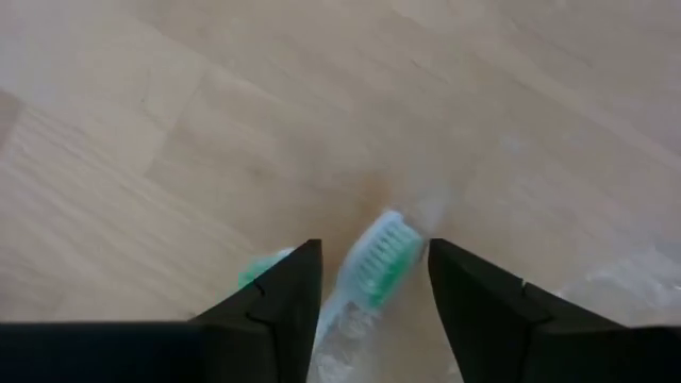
> What's the straight distance from the spot at (309, 40) over to the spot at (98, 25)?
[1] 14.2 centimeters [2] 7.6 centimeters
[2]
> How far from the camera would you say the spot at (598, 131) is?
[1] 12.0 centimeters [2] 8.4 centimeters [3] 5.9 centimeters [4] 17.0 centimeters
[1]
> What's the range from the camera to the spot at (98, 25)?
[1] 12.3 centimeters [2] 59.0 centimeters [3] 26.9 centimeters
[1]
> From this vantage point, how far off is the spot at (309, 40)?
[1] 12.2 centimeters [2] 6.7 centimeters
[1]
> Please give distance of the spot at (296, 122) from the spot at (513, 92).
[1] 4.7 centimeters [2] 7.7 centimeters [3] 12.6 centimeters [4] 20.6 centimeters
[2]
> Say the depth of the spot at (296, 122).
[1] 23.1 centimeters [2] 12.1 centimeters
[2]
